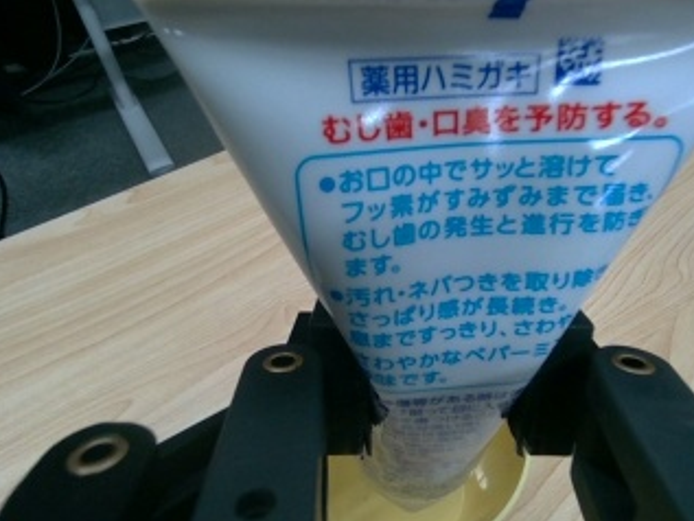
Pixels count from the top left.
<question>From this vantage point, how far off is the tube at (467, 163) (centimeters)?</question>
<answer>approximately 4.8 cm</answer>
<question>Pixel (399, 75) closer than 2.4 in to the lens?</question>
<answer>yep</answer>
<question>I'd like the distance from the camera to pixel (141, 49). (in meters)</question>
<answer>approximately 1.745 m</answer>
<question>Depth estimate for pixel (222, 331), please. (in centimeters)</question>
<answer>approximately 30.8 cm</answer>
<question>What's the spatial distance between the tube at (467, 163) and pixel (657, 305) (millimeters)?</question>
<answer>approximately 327 mm</answer>
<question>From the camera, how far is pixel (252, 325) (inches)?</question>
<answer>approximately 12.2 in</answer>
